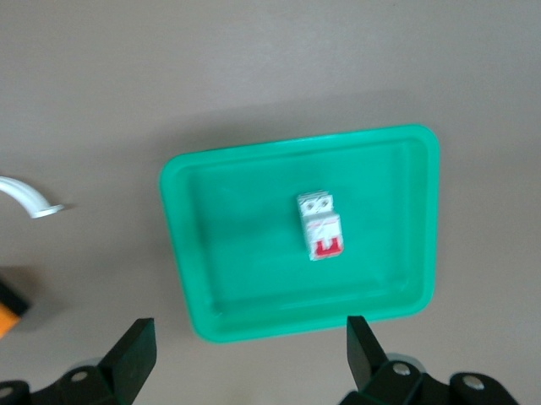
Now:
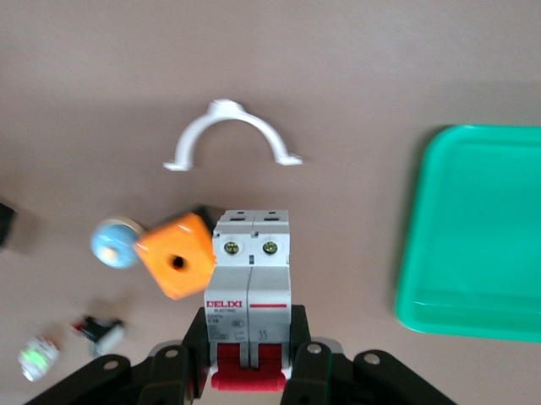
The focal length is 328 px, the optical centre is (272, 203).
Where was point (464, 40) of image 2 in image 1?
[165, 82]
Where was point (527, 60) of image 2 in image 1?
[223, 90]
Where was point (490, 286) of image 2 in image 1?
[278, 286]
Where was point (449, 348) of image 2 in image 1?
[268, 351]
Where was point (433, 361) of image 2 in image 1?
[259, 366]
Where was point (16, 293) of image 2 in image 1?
out of view
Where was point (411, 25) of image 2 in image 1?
[115, 77]
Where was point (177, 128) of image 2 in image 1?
out of view
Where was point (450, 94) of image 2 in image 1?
[173, 128]
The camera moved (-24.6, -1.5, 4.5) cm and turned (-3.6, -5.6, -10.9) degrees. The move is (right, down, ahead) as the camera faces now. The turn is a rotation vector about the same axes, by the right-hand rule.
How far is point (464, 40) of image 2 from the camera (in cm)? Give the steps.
Match in image 1: (165, 82)
Lens distortion: small
Without the rotation = (165, 82) rotated by (3.6, 5.6, 10.9) degrees = (223, 46)
Parallax in x = 223 - 464 = -241 px
Pixels from centre = 223 - 272 = -49 px
Depth = (focal length × move right - pixels from centre × move ahead) / parallax = (328 × (-24.6) - (-49) × 4.5) / (-241) = (-8068.8 - (-220.5)) / (-241) = -7848.3 / (-241) = 32.6 cm
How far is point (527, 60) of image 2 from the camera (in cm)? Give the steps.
Match in image 1: (223, 90)
Lens distortion: small
Without the rotation = (223, 90) rotated by (3.6, 5.6, 10.9) degrees = (279, 63)
Parallax in x = 279 - 527 = -248 px
Pixels from centre = 279 - 272 = 7 px
Depth = (focal length × move right - pixels from centre × move ahead) / parallax = (328 × (-24.6) - 7 × 4.5) / (-248) = (-8068.8 - 31.5) / (-248) = -8100.3 / (-248) = 32.7 cm
